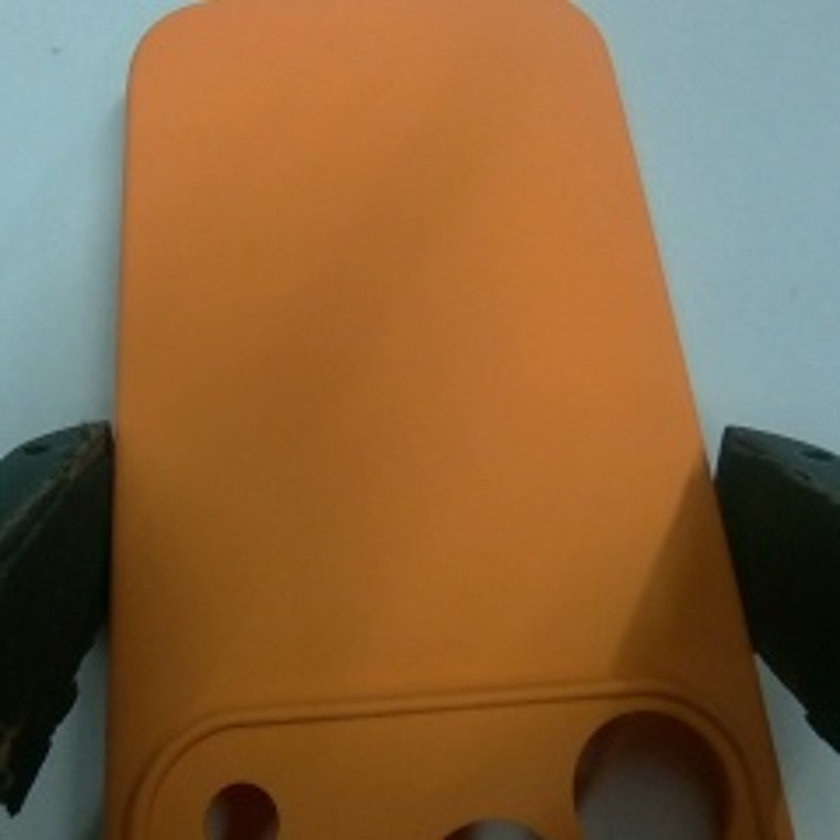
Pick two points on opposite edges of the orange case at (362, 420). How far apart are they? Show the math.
Actual span ≈ 6.6 cm
Endpoints: (117, 420), (694, 420)
Span in the image = 694 - 117 = 577 px
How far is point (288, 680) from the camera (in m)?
0.076
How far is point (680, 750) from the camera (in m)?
0.075
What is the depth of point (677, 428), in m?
0.086
